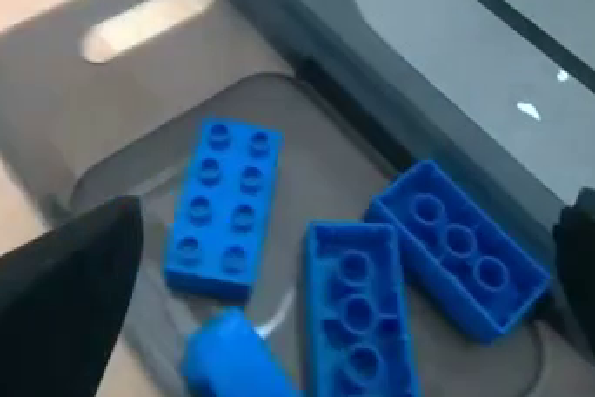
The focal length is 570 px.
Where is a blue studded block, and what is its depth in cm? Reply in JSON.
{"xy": [218, 234], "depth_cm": 19.4}
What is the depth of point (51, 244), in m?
0.083
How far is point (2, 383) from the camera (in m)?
0.065
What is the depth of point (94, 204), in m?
0.218
